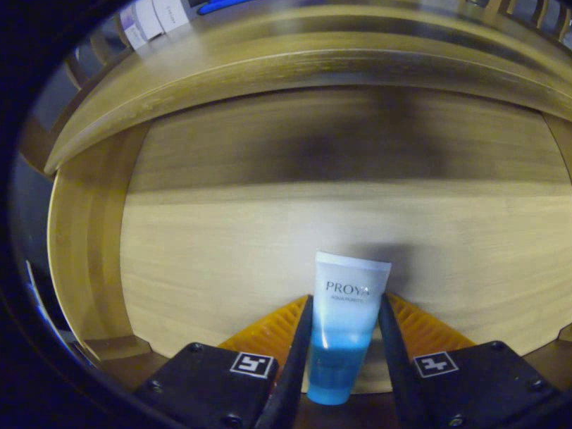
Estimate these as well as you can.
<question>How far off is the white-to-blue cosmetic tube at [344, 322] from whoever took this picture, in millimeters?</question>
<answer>The camera is 112 millimeters from the white-to-blue cosmetic tube at [344, 322].</answer>
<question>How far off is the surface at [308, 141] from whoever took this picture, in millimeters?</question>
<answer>The camera is 166 millimeters from the surface at [308, 141].</answer>
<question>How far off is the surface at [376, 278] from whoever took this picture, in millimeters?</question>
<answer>The camera is 113 millimeters from the surface at [376, 278].</answer>
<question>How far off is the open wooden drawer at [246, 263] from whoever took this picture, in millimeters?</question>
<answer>The camera is 156 millimeters from the open wooden drawer at [246, 263].</answer>
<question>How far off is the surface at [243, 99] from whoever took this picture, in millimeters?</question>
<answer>The camera is 198 millimeters from the surface at [243, 99].</answer>
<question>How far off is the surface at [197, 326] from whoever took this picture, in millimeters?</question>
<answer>The camera is 154 millimeters from the surface at [197, 326].</answer>
